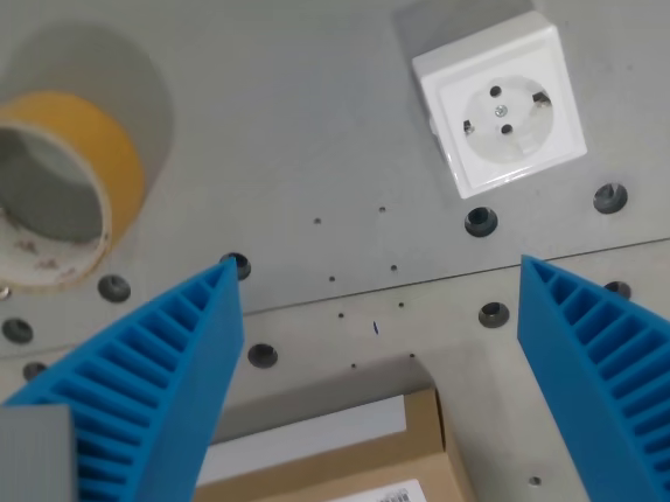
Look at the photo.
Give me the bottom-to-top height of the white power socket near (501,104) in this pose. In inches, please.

approximately 2.0 inches

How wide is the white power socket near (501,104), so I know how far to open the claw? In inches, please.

approximately 2.5 inches

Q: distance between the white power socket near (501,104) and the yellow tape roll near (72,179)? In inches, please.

approximately 8.9 inches

